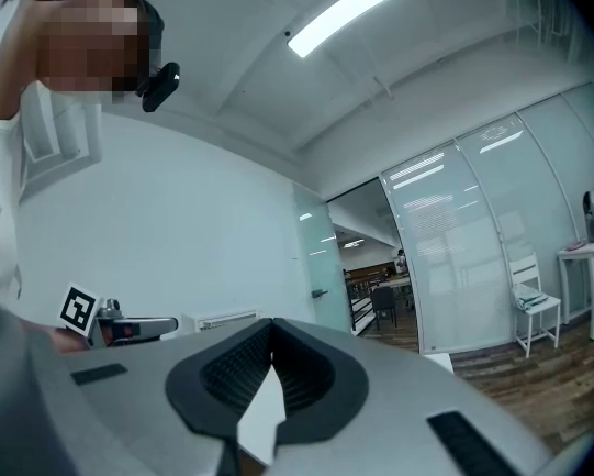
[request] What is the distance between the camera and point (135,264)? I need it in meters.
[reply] Seen from the camera, point (135,264) lies at a depth of 0.708 m.
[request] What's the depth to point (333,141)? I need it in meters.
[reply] Point (333,141) appears at a camera distance of 2.668 m.
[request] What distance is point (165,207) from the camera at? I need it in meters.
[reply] From the lens, point (165,207) is about 0.937 m away.
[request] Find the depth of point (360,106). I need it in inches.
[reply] The range from the camera to point (360,106) is 87.8 in.
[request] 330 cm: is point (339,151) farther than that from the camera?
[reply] no
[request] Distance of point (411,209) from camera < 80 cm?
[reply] no
